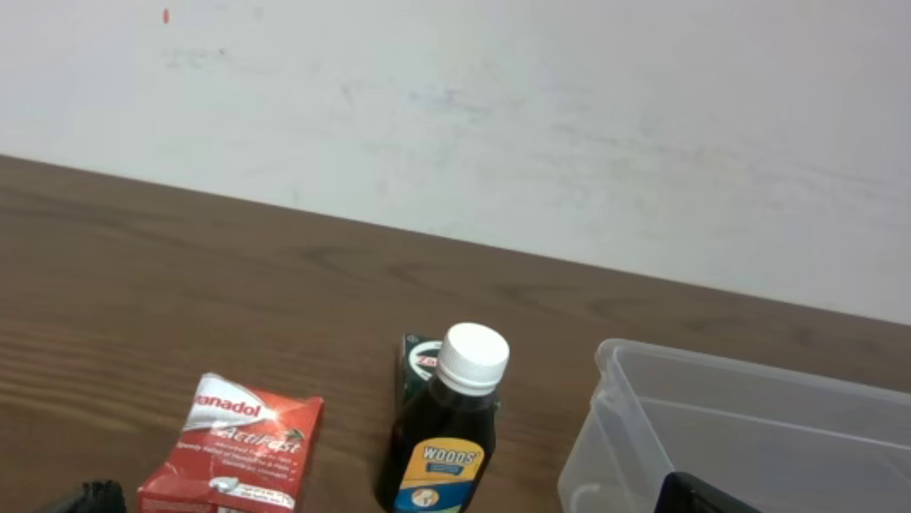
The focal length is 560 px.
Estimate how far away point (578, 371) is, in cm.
45.1
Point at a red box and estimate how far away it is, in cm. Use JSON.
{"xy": [235, 465], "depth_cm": 25.5}
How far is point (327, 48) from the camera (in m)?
0.511
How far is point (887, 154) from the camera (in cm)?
55.9
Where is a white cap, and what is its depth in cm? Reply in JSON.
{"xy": [474, 356], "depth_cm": 24.4}
